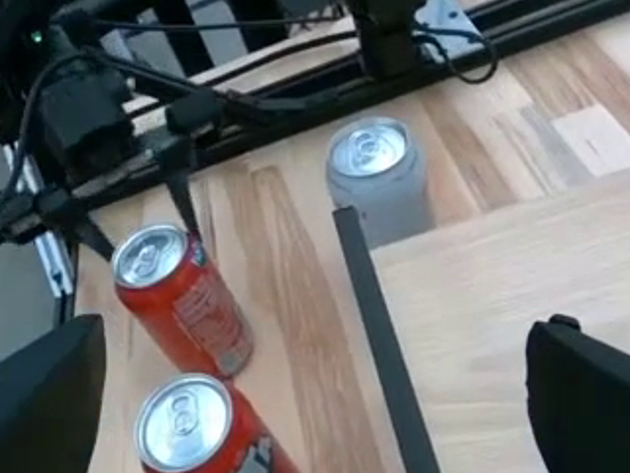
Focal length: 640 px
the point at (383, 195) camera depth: 40.9 cm.
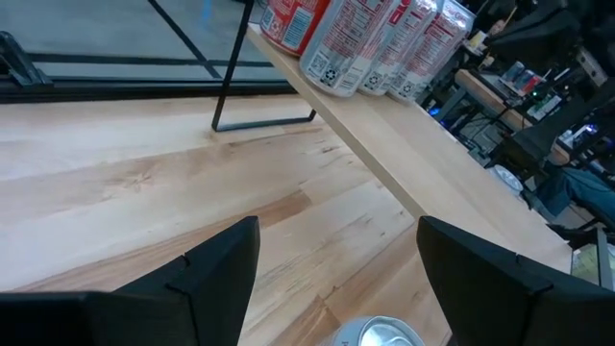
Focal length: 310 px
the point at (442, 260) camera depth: 8.9 cm.
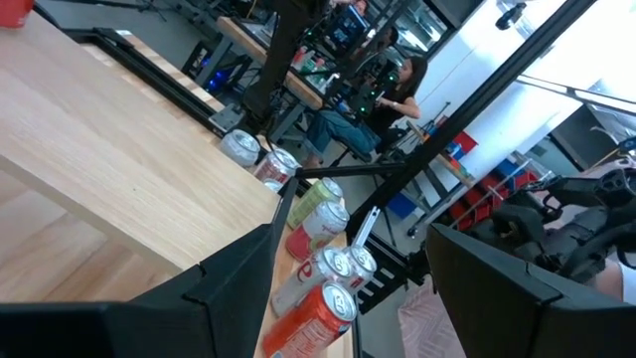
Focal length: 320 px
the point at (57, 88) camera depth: 27.1 cm.
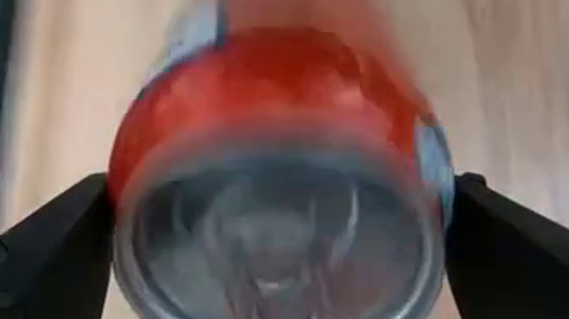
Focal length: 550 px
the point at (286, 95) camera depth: 9.1 cm.
